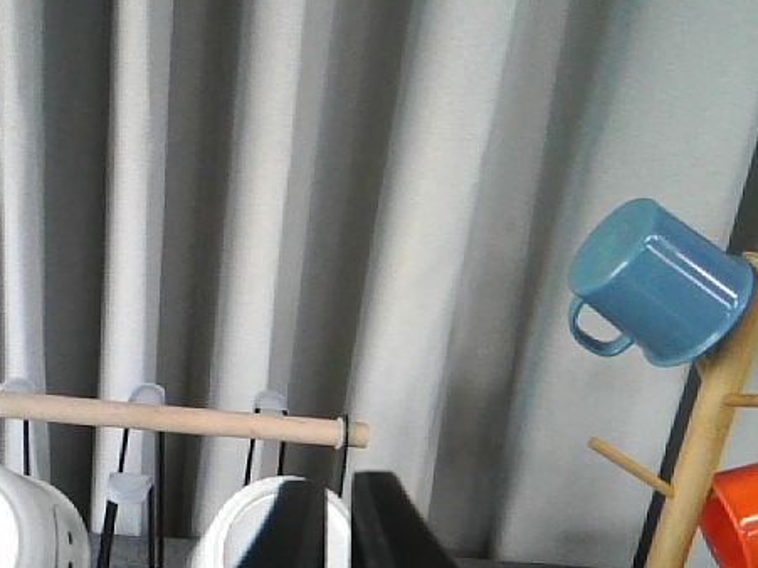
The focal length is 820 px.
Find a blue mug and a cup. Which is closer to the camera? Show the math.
Blue mug: at (671, 289), depth ~ 42.8 cm
Cup: at (234, 528), depth ~ 37.7 cm
Depths: 37.7 < 42.8
Closer: cup
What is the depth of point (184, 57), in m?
0.50
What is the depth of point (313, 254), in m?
0.56
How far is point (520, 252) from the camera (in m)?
0.60
